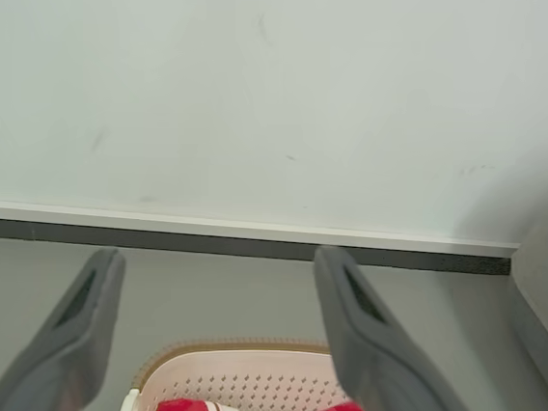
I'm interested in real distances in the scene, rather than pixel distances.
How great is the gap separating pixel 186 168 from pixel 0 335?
348mm

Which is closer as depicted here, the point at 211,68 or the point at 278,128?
the point at 211,68

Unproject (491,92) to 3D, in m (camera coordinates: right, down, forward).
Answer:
(0.296, -0.155, 0.696)

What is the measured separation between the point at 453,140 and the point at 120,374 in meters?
0.57

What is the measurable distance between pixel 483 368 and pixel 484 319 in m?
0.11

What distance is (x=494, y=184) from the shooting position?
0.80 metres

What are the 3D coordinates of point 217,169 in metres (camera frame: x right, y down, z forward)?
(-0.085, -0.054, 0.704)

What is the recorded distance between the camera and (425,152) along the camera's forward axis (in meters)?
0.74

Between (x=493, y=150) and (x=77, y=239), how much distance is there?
2.168 feet

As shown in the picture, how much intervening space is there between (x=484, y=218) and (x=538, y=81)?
240 mm

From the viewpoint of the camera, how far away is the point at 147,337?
2.075 ft

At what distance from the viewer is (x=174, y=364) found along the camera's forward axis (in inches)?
17.74

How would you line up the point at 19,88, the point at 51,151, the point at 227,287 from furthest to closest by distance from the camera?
1. the point at 227,287
2. the point at 51,151
3. the point at 19,88

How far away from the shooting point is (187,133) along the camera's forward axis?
663 mm

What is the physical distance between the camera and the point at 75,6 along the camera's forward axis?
1.772ft

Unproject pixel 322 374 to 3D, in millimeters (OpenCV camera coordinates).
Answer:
(52, 183, 513)

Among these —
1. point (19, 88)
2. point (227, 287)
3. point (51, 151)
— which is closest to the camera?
point (19, 88)

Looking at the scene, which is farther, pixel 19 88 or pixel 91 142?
pixel 91 142

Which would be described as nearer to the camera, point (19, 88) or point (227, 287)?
point (19, 88)

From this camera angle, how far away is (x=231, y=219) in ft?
2.52

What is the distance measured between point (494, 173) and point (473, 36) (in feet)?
0.77

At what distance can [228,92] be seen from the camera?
636 mm

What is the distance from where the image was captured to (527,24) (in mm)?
645
